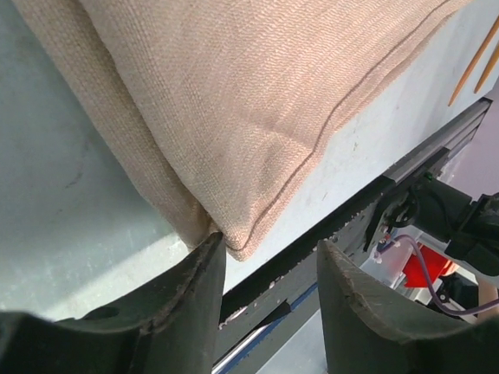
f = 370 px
[INFO] side offset from the jaws to the thin orange-tan utensil @ (478,56): Right: 22 centimeters.
[INFO] left or right from the jaws to the cloth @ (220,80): Left.
[INFO] fingertips to the thin orange-tan utensil @ (478,56) along approach axis: 29 centimeters.
[INFO] the cloth forward distance from tips along the gripper's pointing direction: 2 centimeters.
